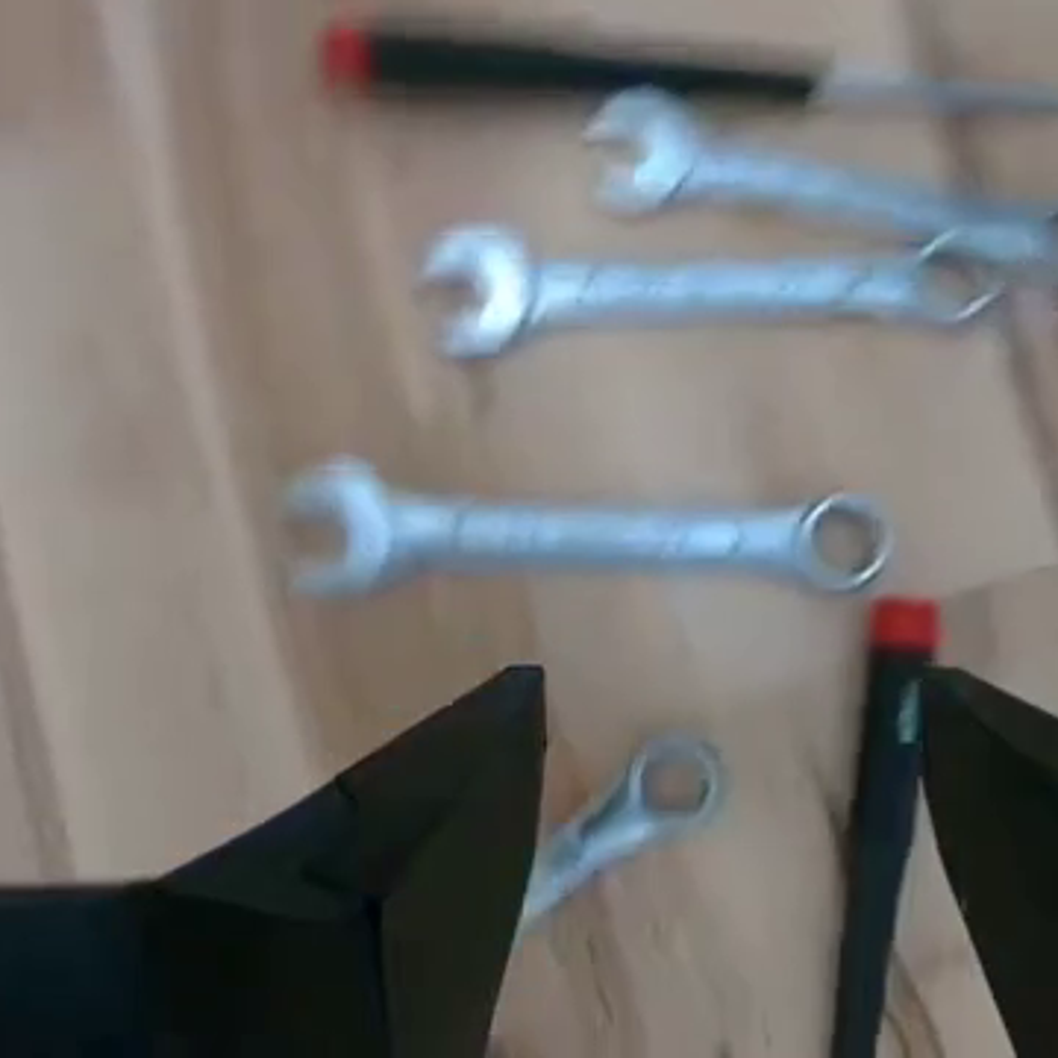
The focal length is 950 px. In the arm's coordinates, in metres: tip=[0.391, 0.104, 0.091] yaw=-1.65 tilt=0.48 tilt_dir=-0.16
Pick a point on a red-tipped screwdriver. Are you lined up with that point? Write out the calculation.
Red-tipped screwdriver: pixel (883, 792)
Where the gripper would land: (675, 675)
Gap right in the image ≈ 0.043 m
Gap up in the image ≈ -0.025 m
Image right, in the arm's axes = (cos(yaw), sin(yaw)) = (cos(-1.65), sin(-1.65)) = (-0.079, -0.997)
Image up, in the arm's axes = (-sin(yaw), cos(yaw)) = (0.997, -0.079)
Move = gap right × image right + gap up × image up = 0.043 × (-0.079, -0.997) + (-0.025) × (0.997, -0.079) = (-0.028, -0.041) m
Target = tip + move = (0.391, 0.104) + (-0.028, -0.041) = (0.363, 0.063) m
Distance to move = √((-0.028)² + (-0.041)²) = 0.050 m
Lined up (within 0.02 m)? 0.050 ≥ 0.02, so no
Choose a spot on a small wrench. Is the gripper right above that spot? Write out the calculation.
Small wrench: pixel (618, 815)
Where the gripper would land: (675, 675)
Gap right in the image ≈ -0.012 m
Gap up in the image ≈ -0.029 m
Image right, in the arm's axes = (cos(yaw), sin(yaw)) = (cos(-1.65), sin(-1.65)) = (-0.079, -0.997)
Image up, in the arm's axes = (-sin(yaw), cos(yaw)) = (0.997, -0.079)
Move = gap right × image right + gap up × image up = -0.012 × (-0.079, -0.997) + (-0.029) × (0.997, -0.079) = (-0.028, 0.014) m
Target = tip + move = (0.391, 0.104) + (-0.028, 0.014) = (0.363, 0.118) m
Distance to move = √((-0.028)² + 0.014²) = 0.031 m
Lined up (within 0.02 m)? 0.031 ≥ 0.02, so no
